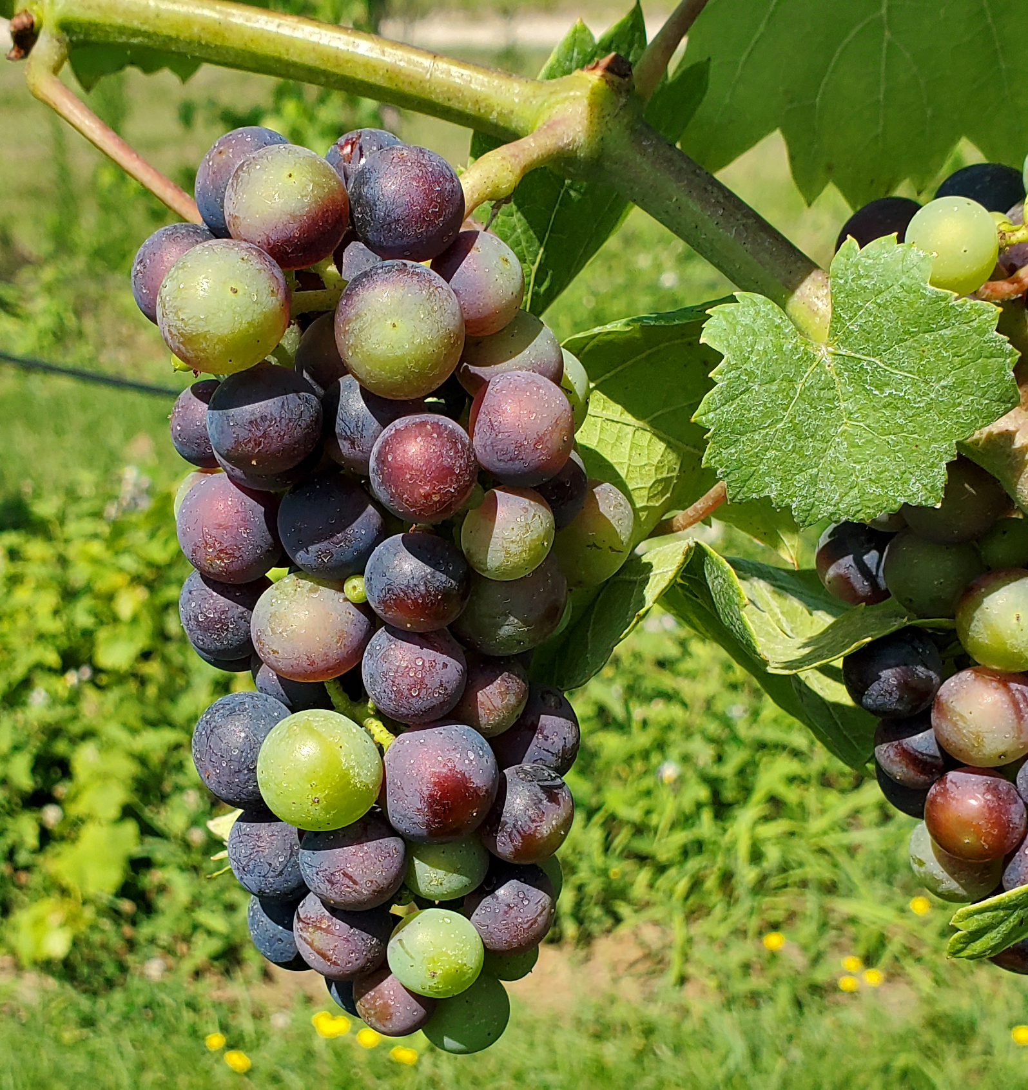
Edge to edge, how wide is the grape cluster at (381, 565)? Reply in plain English. 2.3 inches wide.
The length of the purple grape at (234, 745) is what? Reply in plain English. Somewhere around 0.6 inches.
Along the viewing direction, how far away is the green leaf at (854, 390)? Reply in plain English. It's 9.4 inches away.
Width of the green leaf at (854, 390) please. Reply in plain English. Just about 1.6 inches.
In the real world, how wide is the ripening grape at (399, 329)? Reply in plain English. I'd put it at 0.7 inches.
Planning a pinch grasp on the dark blue grape at (406, 203): how wide is it? Reply in plain English. I'd put it at 0.6 inches.
width of the green grape at (222, 306)? Reply in plain English. Just about 0.6 inches.
